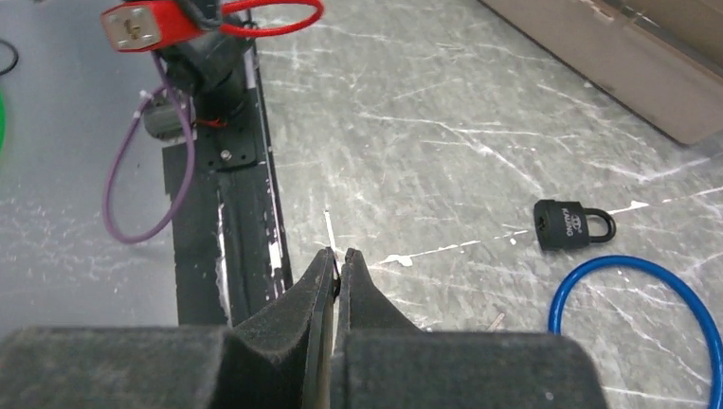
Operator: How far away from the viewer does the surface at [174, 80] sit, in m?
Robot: 0.435 m
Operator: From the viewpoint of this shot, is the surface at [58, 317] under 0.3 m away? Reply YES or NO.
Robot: NO
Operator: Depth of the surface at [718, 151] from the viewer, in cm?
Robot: 52.4 cm
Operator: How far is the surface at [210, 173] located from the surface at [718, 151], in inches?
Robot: 25.2 in
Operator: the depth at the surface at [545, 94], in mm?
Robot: 554 mm
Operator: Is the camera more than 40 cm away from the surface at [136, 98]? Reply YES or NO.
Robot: YES
